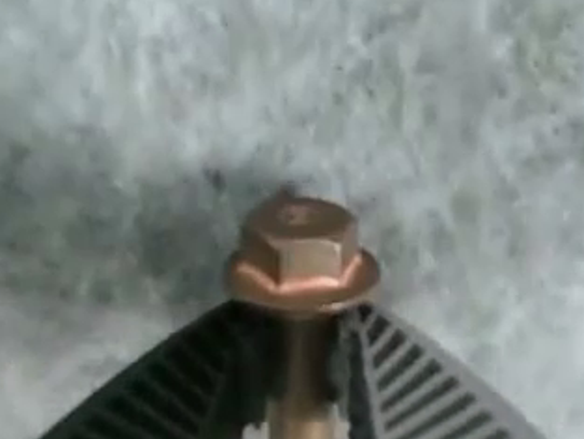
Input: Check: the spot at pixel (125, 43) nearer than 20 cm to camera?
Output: Yes.
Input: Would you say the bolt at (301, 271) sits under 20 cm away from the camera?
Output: Yes.
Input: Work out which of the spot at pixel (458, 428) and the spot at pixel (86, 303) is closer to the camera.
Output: spot at pixel (458, 428)
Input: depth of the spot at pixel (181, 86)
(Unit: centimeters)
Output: 11.2
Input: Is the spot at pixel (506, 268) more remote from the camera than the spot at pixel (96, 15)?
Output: Yes.
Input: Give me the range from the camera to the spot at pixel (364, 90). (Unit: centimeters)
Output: 11.4
